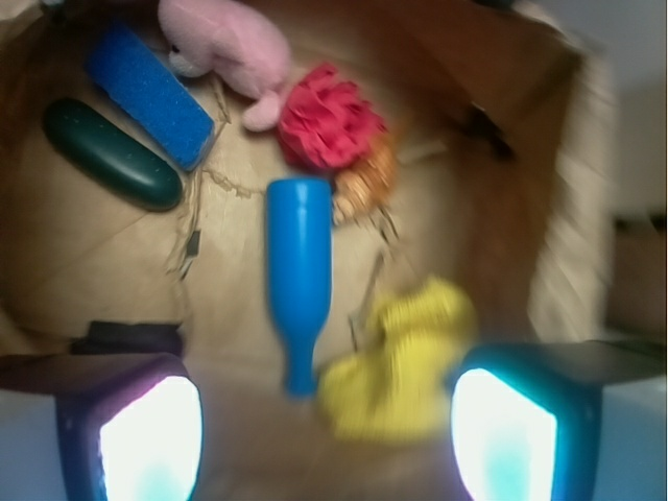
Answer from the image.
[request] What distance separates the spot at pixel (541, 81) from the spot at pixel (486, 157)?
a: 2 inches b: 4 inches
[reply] a
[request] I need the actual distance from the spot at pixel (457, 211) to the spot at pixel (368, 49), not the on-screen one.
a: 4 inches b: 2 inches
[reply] a
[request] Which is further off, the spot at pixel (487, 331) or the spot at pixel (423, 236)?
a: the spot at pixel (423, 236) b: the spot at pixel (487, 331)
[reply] a
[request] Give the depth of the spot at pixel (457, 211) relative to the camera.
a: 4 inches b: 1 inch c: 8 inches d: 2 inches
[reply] c
